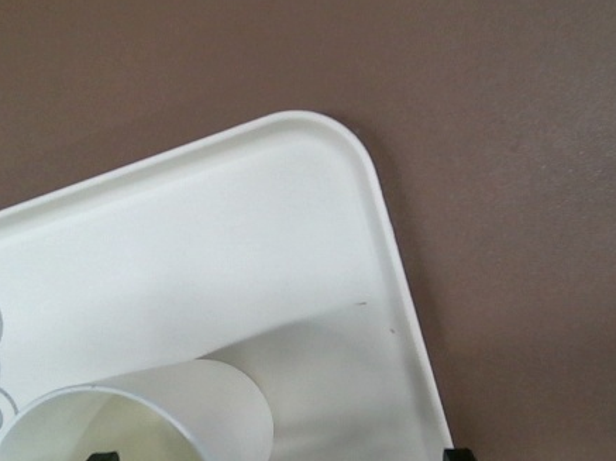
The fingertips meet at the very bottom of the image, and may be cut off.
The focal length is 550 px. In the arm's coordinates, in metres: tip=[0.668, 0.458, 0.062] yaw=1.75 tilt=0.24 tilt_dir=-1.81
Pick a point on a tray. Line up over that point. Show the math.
Tray: at (240, 247)
Spot straight below the gripper: (323, 403)
Gap right in the image ≈ -0.034 m
Gap up in the image ≈ 0.064 m
Image right, in the arm's axes = (cos(yaw), sin(yaw)) = (cos(1.75), sin(1.75)) = (-0.178, 0.984)
Image up, in the arm's axes = (-sin(yaw), cos(yaw)) = (-0.984, -0.178)
Move = gap right · image right + gap up · image up = -0.034 · (-0.178, 0.984) + 0.064 · (-0.984, -0.178) = (-0.057, -0.045) m
Goal = tip + move = (0.668, 0.458) + (-0.057, -0.045) = (0.611, 0.413) m
Length of the move = √((-0.057)² + (-0.045)²) = 0.073 m
Already lined up (within 0.02 m)? 0.073 ≥ 0.02, so no
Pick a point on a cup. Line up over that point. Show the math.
Cup: at (188, 426)
Spot straight below the gripper: (323, 403)
Gap right in the image ≈ -0.021 m
Gap up in the image ≈ 0.015 m, after correcting for the viewing angle (in raw pixels, the point is below the landing spot)
Image right, in the arm's axes = (cos(yaw), sin(yaw)) = (cos(1.75), sin(1.75)) = (-0.178, 0.984)
Image up, in the arm's axes = (-sin(yaw), cos(yaw)) = (-0.984, -0.178)
Move = gap right · image right + gap up · image up = -0.021 · (-0.178, 0.984) + 0.015 · (-0.984, -0.178) = (-0.011, -0.023) m
Goal = tip + move = (0.668, 0.458) + (-0.011, -0.023) = (0.657, 0.435) m
Length of the move = √((-0.011)² + (-0.023)²) = 0.025 m
Already lined up (within 0.02 m)? 0.025 ≥ 0.02, so no
